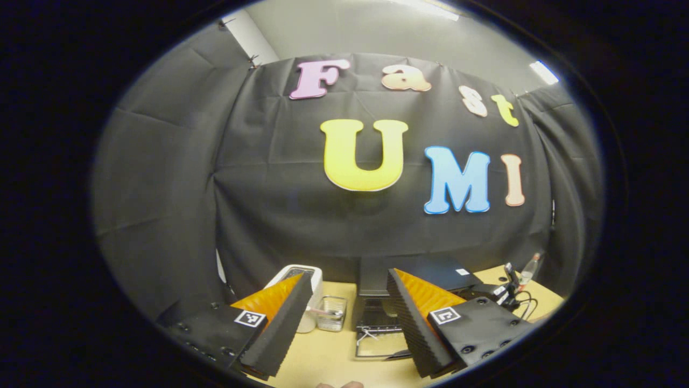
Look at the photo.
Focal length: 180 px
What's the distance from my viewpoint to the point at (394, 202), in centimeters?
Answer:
62.7
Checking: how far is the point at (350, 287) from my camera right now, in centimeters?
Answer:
62.8
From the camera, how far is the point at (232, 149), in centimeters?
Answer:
63.9
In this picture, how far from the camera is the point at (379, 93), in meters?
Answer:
0.642
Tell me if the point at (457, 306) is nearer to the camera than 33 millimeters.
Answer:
no
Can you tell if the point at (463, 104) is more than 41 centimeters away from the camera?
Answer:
yes
